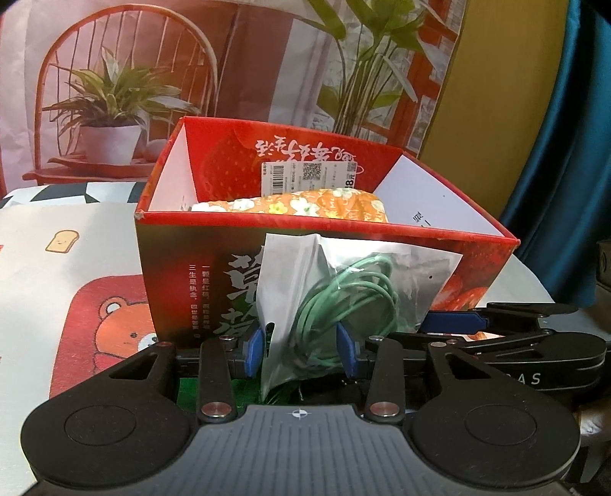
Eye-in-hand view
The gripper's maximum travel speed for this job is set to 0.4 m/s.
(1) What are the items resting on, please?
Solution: A white table with cartoon prints
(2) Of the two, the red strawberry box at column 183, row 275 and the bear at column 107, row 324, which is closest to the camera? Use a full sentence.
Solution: Between the red strawberry box at column 183, row 275 and the bear at column 107, row 324, the one closer to the camera is the red strawberry box.
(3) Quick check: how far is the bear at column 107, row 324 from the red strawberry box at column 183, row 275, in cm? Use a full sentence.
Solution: A straight line from the bear at column 107, row 324 to the red strawberry box at column 183, row 275 would be 12.7 centimeters long.
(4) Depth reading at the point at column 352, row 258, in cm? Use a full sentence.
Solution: The point at column 352, row 258 is at a depth of 15.2 centimeters.
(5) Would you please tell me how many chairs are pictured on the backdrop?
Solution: There is one chair pictured on the backdrop.
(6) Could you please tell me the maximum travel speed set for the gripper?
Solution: The maximum travel speed is set to 0.4 m/s.
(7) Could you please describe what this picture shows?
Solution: A black gripper with blue-tipped fingers holds a clear bag of coiled green cable in front of an open red box on a table, with a printed backdrop of plants and a chair behind.
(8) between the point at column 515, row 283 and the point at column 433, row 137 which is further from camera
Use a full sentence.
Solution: Given the point at column 515, row 283 and the point at column 433, row 137, the farther one from the lens is the point at column 433, row 137.
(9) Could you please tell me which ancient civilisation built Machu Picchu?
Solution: The Inca
